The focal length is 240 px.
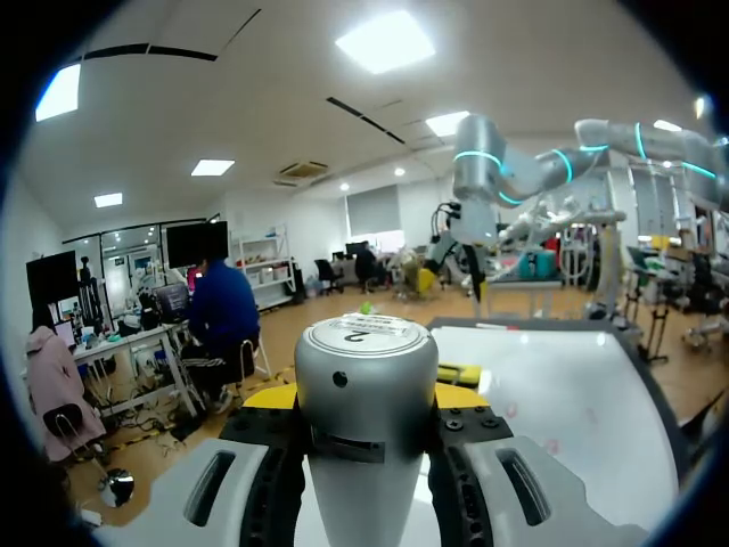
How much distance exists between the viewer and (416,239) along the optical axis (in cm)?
542.3

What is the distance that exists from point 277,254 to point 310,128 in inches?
123.04

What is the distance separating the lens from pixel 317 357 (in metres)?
0.07

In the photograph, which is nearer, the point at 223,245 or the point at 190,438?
the point at 190,438

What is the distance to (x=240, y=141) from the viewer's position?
2.37 metres

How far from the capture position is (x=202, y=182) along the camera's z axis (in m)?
3.22

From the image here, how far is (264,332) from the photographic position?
3301mm

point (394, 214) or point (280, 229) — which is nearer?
point (280, 229)

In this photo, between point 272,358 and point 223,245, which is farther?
point 272,358

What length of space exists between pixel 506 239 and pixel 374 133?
244.8 centimetres

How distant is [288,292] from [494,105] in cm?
507.8

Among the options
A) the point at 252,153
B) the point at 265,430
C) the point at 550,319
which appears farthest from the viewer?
the point at 252,153

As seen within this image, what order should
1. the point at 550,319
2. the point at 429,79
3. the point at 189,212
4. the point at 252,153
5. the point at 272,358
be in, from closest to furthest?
the point at 550,319
the point at 429,79
the point at 272,358
the point at 252,153
the point at 189,212

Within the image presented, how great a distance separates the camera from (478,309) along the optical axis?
1.56m

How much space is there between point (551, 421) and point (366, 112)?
9.903ft

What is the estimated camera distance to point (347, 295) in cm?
514.7

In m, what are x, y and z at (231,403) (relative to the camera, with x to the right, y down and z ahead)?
(-1.043, 0.916, 1.431)

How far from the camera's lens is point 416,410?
0.231 ft

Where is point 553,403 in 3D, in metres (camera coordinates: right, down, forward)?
(0.320, 0.213, 0.292)

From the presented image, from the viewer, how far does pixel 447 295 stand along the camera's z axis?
165.44 inches

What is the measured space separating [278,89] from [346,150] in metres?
1.96

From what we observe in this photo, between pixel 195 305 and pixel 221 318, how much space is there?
0.19m

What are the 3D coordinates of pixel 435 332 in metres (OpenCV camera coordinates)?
(0.203, 0.155, 0.723)
